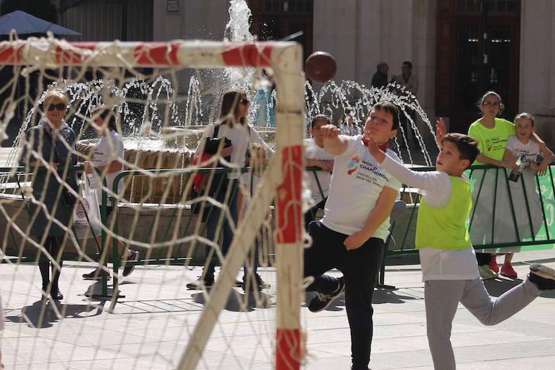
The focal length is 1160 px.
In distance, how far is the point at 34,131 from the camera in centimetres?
936

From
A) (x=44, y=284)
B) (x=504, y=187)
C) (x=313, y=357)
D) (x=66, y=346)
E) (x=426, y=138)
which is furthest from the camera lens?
(x=426, y=138)

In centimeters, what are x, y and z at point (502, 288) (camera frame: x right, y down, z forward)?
(212, 98, 1094)

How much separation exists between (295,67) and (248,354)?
13.3ft

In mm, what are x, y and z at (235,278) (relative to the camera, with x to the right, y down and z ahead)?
(-161, 356, 4408)

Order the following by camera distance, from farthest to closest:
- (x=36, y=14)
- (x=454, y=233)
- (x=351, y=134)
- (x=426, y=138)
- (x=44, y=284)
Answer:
(x=36, y=14)
(x=426, y=138)
(x=351, y=134)
(x=44, y=284)
(x=454, y=233)

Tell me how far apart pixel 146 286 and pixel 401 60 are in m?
17.3

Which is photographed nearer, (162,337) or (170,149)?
(162,337)

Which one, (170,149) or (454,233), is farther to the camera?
(170,149)

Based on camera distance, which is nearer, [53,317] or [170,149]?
[53,317]

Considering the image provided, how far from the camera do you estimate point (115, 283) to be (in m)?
9.97

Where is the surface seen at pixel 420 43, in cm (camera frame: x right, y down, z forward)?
(335, -331, 2719)

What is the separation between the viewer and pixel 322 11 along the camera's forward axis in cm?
2794

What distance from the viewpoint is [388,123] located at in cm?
701

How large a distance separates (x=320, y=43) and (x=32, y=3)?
12.4m

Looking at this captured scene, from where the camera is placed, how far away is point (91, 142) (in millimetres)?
14685

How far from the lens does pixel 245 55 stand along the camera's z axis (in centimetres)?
426

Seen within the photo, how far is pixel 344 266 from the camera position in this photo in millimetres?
7034

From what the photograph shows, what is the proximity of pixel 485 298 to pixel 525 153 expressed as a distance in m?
5.10

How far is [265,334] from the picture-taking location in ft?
28.1

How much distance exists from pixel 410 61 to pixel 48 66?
73.4 ft

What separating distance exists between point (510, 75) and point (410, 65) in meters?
2.77

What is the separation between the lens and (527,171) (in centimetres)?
1175
